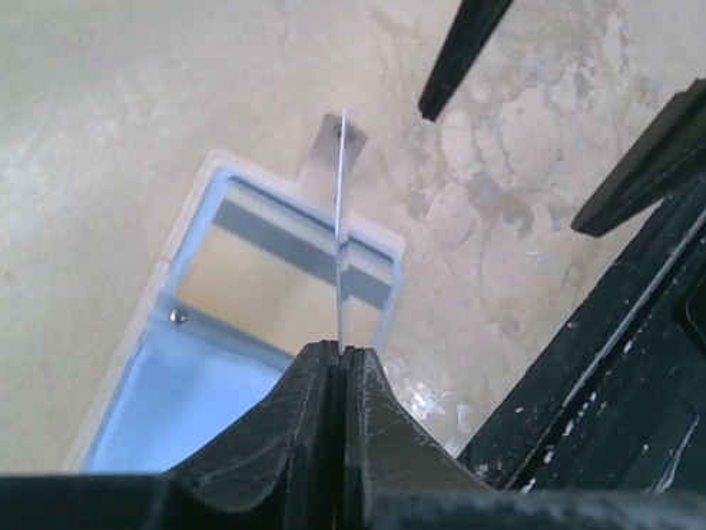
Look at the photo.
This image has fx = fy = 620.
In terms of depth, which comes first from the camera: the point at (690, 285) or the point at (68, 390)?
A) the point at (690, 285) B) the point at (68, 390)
B) the point at (68, 390)
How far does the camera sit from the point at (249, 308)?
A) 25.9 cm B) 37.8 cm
A) 25.9 cm
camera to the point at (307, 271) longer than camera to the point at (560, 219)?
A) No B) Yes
A) No
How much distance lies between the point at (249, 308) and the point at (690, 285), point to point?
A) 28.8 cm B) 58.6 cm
A) 28.8 cm
